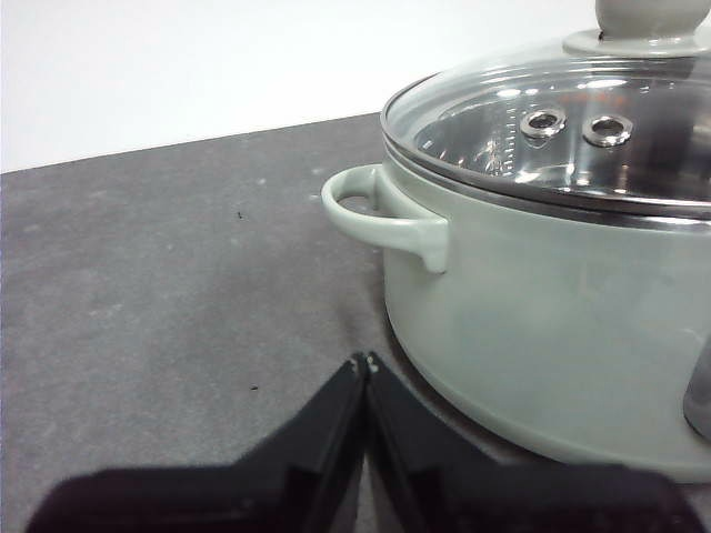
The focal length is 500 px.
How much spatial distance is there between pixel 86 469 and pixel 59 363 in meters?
0.101

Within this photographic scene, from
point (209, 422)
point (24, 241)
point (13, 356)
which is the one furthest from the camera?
point (24, 241)

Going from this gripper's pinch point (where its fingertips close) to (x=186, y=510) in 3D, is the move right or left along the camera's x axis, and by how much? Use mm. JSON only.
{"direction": "left", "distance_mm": 18}

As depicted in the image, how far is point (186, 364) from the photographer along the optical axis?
32.8 cm

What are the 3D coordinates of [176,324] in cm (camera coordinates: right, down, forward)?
(-13.5, 4.2, 36.5)

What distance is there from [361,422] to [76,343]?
0.316 metres

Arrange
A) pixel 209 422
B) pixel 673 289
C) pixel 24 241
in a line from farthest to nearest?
pixel 24 241 > pixel 209 422 > pixel 673 289

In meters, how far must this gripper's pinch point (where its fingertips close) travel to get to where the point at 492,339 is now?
0.097

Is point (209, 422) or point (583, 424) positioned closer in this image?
point (583, 424)

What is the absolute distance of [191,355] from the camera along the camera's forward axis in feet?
1.098

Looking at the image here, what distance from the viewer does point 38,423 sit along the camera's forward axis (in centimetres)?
29.7

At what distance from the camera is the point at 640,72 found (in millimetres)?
311

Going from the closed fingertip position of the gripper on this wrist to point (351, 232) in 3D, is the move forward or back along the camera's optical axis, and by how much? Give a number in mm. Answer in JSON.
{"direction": "forward", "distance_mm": 74}

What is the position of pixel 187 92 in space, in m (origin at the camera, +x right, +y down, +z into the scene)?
(-0.245, -0.242, 0.702)

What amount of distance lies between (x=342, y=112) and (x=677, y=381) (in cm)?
67.0

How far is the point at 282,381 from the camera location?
0.308m

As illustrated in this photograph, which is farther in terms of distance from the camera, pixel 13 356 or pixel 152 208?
pixel 152 208

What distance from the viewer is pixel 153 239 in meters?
0.481

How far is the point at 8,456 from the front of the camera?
0.914 ft

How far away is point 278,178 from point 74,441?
36.4cm

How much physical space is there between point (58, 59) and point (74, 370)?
0.495 m

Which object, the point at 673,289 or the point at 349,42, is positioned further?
the point at 349,42

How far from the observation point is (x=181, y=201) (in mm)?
551

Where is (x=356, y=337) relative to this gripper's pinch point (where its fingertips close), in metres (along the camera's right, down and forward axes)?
(-0.005, 0.020, 0.202)

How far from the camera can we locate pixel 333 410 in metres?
0.098

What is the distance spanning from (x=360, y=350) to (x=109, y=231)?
0.322m

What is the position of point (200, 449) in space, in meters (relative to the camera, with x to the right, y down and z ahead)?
(-0.087, 0.098, 0.271)
